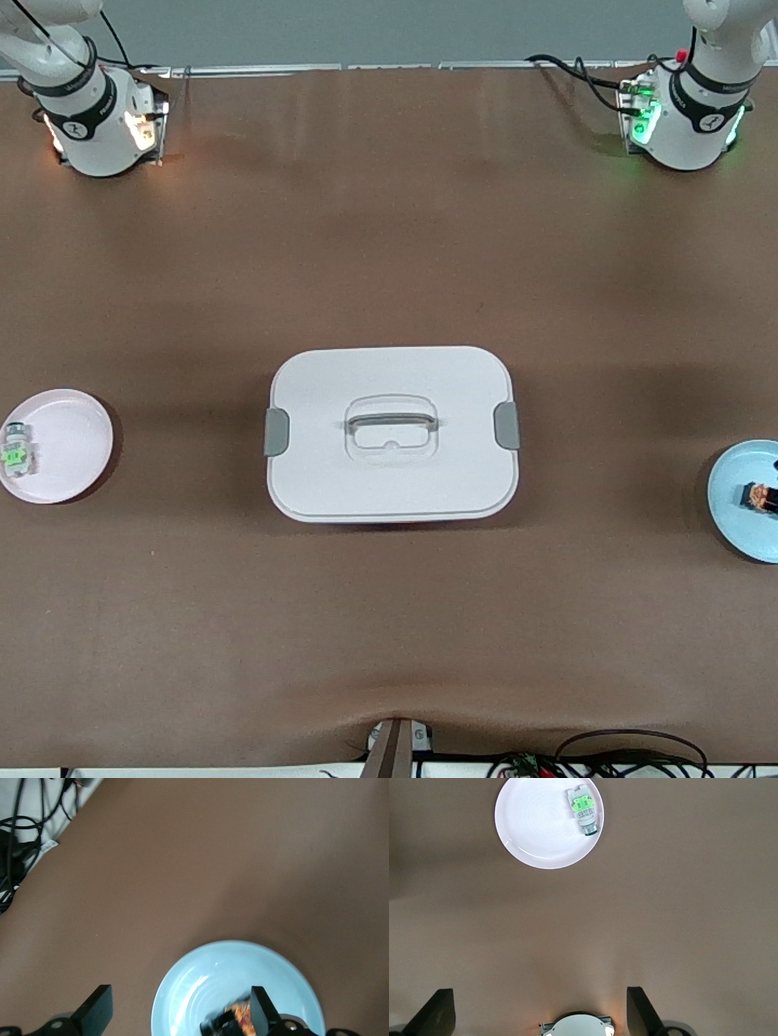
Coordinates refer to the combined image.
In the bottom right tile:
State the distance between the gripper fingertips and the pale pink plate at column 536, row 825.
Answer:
Around 38.7 cm, I'd say.
